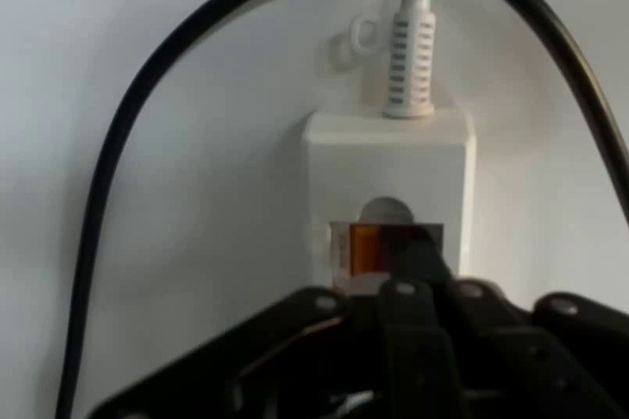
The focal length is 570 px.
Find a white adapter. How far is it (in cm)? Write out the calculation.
Location: (388, 165)
Endpoints: (309, 200), (471, 192)
Span in the image = √((471 - 309)² + (200 - 192)²) = 162 px
Physical span ≈ 4.5 cm
Depth = focal length × physical span / span in the image = 570 × 4.5 / 162 = 15.8 cm
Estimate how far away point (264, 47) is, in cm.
19.0
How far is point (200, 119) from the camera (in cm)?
20.3
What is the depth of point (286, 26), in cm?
18.7
